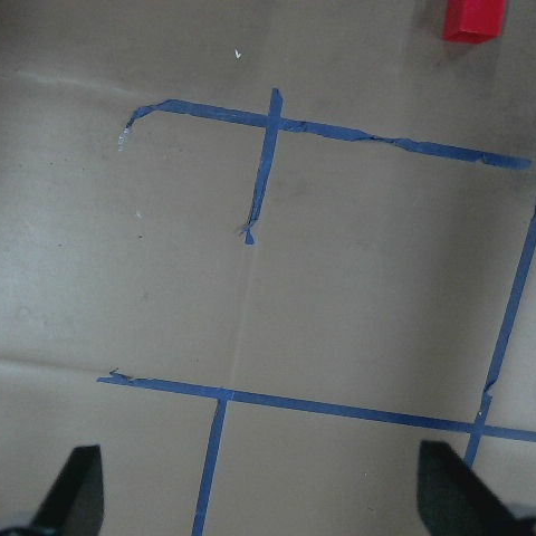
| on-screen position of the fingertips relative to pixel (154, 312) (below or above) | below |
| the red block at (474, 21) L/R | right |
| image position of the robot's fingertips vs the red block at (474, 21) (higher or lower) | lower |
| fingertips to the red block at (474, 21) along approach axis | 10 in |
